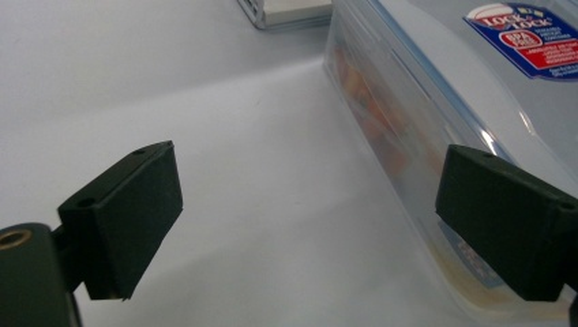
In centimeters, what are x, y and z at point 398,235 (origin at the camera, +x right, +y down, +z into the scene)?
(5.4, 3.5, 14.6)

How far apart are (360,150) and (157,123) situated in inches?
4.65

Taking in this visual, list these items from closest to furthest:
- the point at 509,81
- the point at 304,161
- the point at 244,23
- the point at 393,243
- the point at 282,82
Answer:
the point at 509,81 → the point at 393,243 → the point at 304,161 → the point at 282,82 → the point at 244,23

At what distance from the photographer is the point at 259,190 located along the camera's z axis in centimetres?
15.2

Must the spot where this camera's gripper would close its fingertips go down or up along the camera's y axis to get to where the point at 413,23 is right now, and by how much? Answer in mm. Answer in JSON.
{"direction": "up", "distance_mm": 66}

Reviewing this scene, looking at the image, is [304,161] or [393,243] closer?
[393,243]

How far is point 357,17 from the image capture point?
15.1 centimetres

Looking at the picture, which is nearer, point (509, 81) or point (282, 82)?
point (509, 81)

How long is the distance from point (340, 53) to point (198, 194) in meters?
0.118

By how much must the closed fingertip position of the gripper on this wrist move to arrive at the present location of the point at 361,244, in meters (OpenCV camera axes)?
(0.025, 0.037, 0.030)

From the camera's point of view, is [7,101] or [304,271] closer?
[304,271]

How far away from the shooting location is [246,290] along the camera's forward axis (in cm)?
12.5

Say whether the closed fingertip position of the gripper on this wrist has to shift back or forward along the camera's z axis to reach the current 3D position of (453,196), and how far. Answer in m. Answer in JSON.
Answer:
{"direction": "back", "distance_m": 0.024}

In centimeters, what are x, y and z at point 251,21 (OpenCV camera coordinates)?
(-3.0, -11.3, 23.3)

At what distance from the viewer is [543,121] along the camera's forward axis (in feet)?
0.357

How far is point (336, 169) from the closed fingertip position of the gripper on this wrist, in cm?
5.5

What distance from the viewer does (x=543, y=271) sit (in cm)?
6.4

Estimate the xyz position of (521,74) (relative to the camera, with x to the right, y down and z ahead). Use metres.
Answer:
(0.096, -0.037, 0.121)

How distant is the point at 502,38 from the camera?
0.133 meters

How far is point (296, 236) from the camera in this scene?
0.460ft

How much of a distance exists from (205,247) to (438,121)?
0.112 metres

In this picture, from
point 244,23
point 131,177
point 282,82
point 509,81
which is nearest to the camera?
point 131,177

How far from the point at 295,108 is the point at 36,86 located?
156 mm

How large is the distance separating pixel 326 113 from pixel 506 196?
12.5cm

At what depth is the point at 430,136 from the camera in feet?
0.405

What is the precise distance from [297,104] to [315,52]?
0.185 ft

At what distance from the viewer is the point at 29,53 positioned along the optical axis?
0.620 feet
